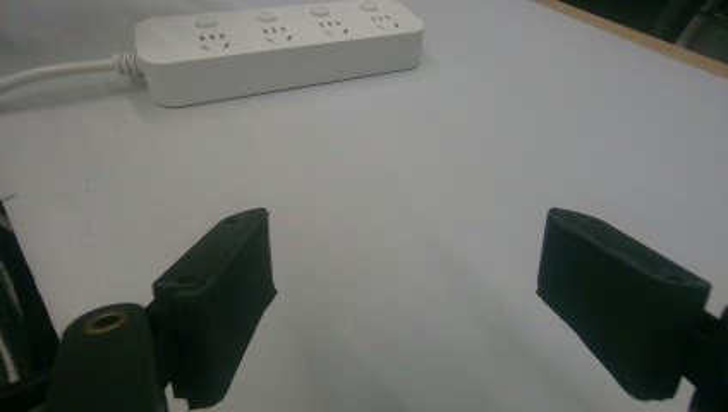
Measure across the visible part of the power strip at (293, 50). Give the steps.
True span ≈ 19.5 cm
Endpoints: (139, 64), (422, 39)
Apparent span = √((422 − 139)² + (64 − 39)²) = 284 px
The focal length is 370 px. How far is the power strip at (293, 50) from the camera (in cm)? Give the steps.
Depth = focal length × true span / apparent span = 370 × 19.5 / 284 = 25.4 cm
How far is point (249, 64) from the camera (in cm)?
24.5
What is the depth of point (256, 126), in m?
0.239
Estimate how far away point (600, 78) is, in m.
0.320
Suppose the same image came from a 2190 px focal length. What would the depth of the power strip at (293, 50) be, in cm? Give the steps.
Depth = focal length × true span / apparent span = 2190 × 19.5 / 284 = 150.4 cm
